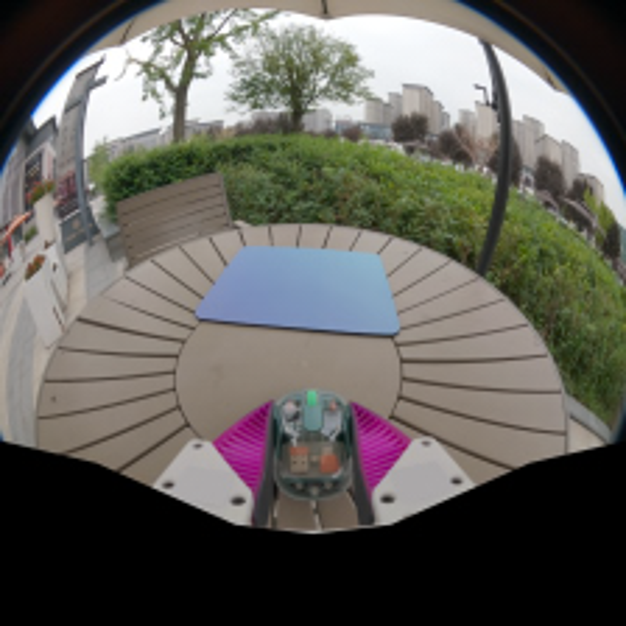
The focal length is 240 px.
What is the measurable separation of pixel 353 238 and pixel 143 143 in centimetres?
553.7

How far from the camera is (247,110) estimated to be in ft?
13.273

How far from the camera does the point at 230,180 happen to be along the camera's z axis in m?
2.276

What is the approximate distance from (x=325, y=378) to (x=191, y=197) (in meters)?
0.958

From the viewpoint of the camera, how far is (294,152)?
8.556 ft

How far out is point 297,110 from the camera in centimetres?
444.0

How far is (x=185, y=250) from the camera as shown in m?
0.456

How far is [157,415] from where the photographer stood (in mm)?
183

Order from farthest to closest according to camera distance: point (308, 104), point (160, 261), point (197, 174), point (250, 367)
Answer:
point (308, 104), point (197, 174), point (160, 261), point (250, 367)

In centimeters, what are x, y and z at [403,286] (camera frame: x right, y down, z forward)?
(14.0, -4.0, 36.0)

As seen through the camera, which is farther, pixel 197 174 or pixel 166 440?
pixel 197 174

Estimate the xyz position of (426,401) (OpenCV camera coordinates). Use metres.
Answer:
(0.109, 0.086, 0.207)

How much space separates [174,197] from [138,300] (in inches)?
28.01

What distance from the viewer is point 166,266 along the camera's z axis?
1.315 ft

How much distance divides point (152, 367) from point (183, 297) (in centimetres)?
13.2

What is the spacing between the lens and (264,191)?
84.93 inches

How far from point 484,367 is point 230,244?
48.9 centimetres

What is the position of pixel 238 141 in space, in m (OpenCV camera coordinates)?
(-1.133, -2.601, 2.916)

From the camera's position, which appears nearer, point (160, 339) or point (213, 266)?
point (160, 339)

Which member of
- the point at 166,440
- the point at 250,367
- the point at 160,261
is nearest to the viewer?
the point at 166,440

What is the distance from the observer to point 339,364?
245 mm

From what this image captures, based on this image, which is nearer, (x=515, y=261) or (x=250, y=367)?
(x=250, y=367)

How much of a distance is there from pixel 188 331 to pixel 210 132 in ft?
19.039
